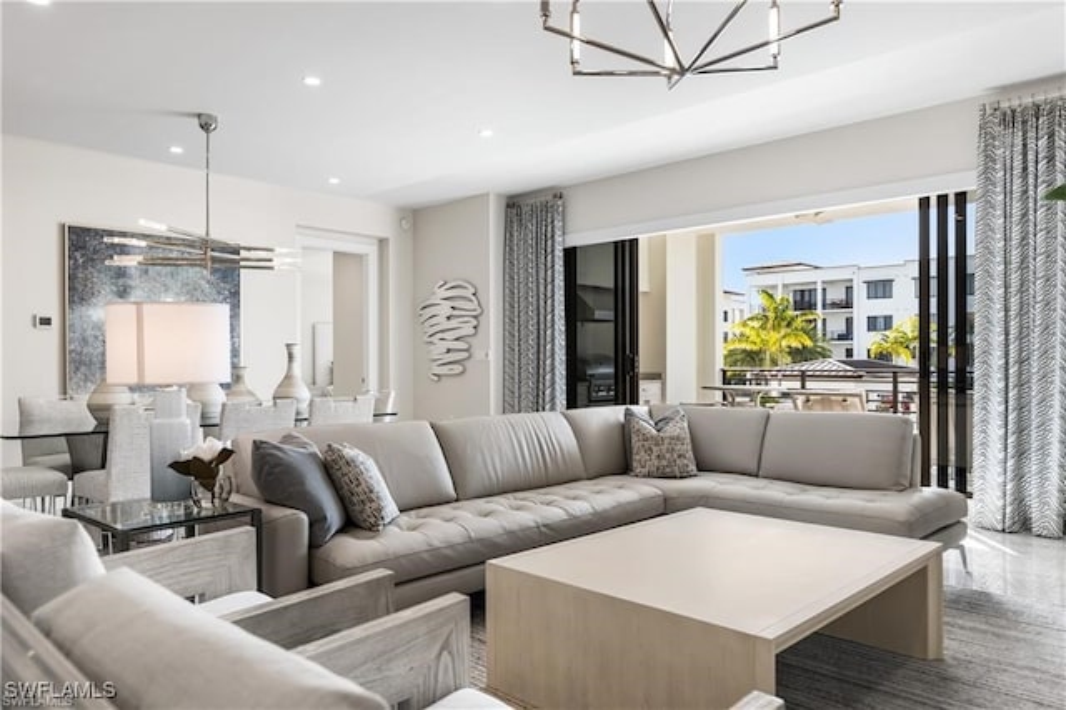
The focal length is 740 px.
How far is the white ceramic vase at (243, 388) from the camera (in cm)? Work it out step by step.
Opposite edges: (243, 366), (243, 404)
Real size: about 23.8 cm
Apparent size = 404 - 366 = 38 px
Distance from the camera = focal length * real size / apparent size = 740 * 23.8 / 38 = 463.5 cm
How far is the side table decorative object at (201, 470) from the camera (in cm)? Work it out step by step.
Opposite edges: (210, 436), (210, 502)
Real size: about 23.8 cm
Apparent size = 502 - 436 = 66 px
Distance from the camera = focal length * real size / apparent size = 740 * 23.8 / 66 = 266.8 cm
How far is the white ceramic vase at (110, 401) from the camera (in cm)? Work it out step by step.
Opposite edges: (92, 416), (128, 387)
Real size: about 26.0 cm
Apparent size = sqrt((128 - 92)^2 + (416 - 387)^2) = 46 px
Distance from the camera = focal length * real size / apparent size = 740 * 26.0 / 46 = 418.3 cm
